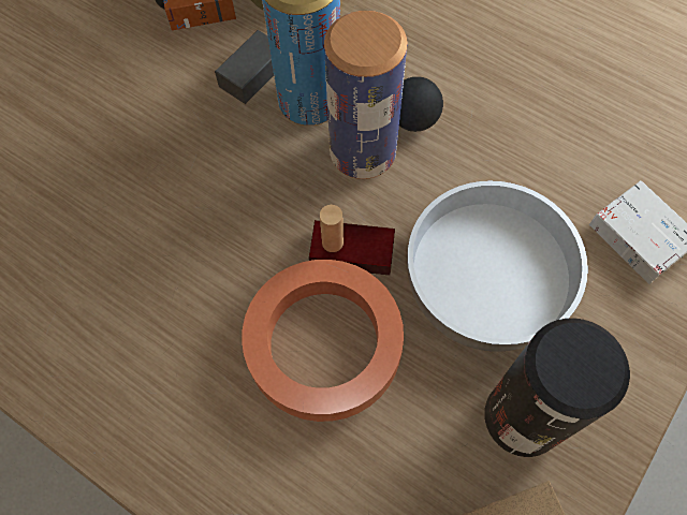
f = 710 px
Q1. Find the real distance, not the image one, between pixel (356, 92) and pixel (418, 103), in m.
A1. Approx. 0.099 m.

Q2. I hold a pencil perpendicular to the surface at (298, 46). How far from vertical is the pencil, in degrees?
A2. Approx. 90°.

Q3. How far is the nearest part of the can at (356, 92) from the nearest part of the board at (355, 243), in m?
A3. Approx. 0.046 m.

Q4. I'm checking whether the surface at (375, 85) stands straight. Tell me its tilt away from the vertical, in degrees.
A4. Approx. 0°.

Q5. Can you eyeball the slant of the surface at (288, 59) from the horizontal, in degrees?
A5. Approx. 90°.

